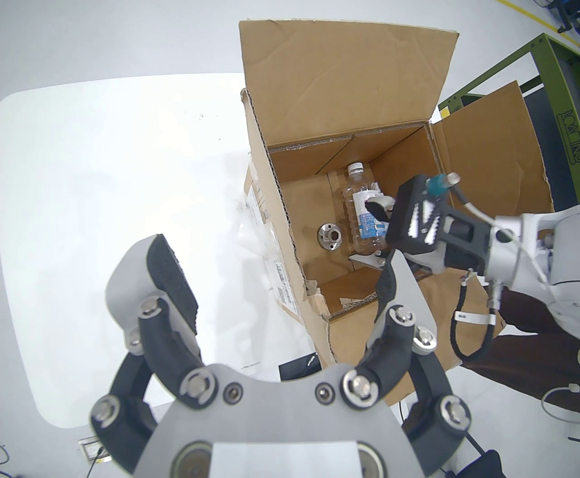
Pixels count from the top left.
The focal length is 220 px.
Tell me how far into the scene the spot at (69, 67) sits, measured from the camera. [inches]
35.2 inches
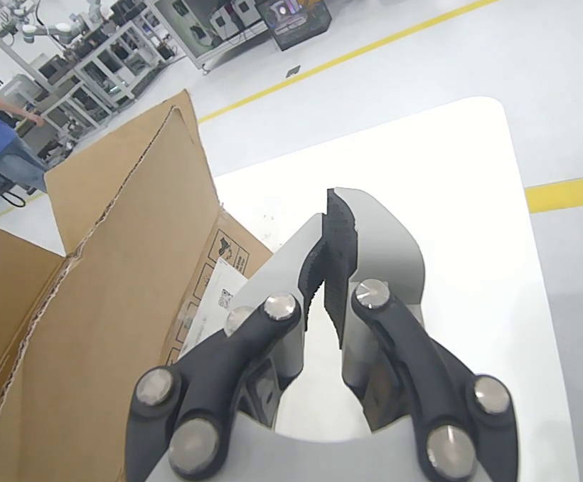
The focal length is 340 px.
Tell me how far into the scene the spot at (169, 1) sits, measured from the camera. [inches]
119.6 inches
